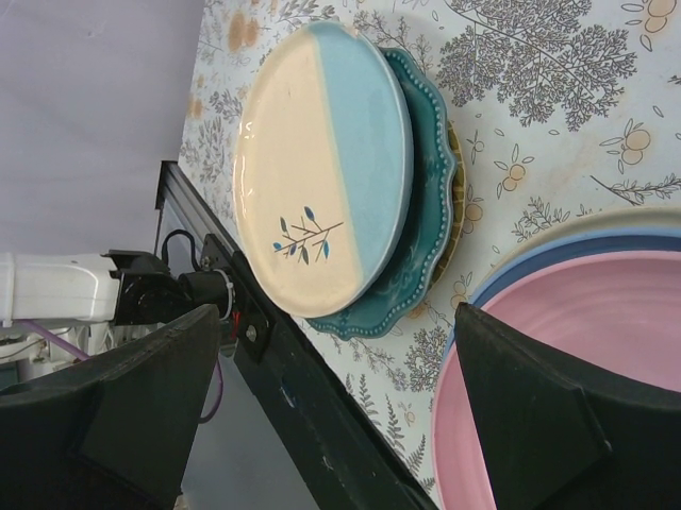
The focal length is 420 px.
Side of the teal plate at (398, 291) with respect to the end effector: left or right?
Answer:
right
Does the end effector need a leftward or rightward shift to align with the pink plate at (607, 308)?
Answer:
right
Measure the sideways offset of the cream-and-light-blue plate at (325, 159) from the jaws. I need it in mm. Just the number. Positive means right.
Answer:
-10
